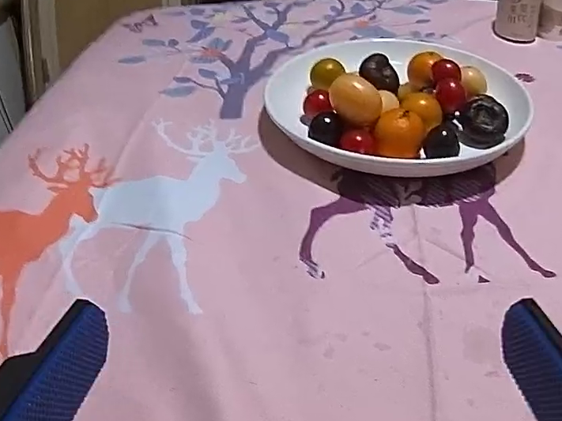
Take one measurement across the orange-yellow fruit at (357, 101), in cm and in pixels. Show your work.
True size ~ 4.6 cm
Edges: (334, 80), (376, 118)
Apparent size = sqrt((376 - 334)**2 + (118 - 80)**2) = 57 px
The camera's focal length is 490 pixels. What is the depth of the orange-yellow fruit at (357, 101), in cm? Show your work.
Distance = focal length * true size / apparent size = 490 * 4.6 / 57 = 39.5 cm
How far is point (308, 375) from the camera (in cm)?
25.4
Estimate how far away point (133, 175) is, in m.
0.403
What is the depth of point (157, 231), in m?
0.344
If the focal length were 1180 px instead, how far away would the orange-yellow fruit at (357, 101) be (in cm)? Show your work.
Distance = focal length * true size / apparent size = 1180 * 4.6 / 57 = 95.2 cm
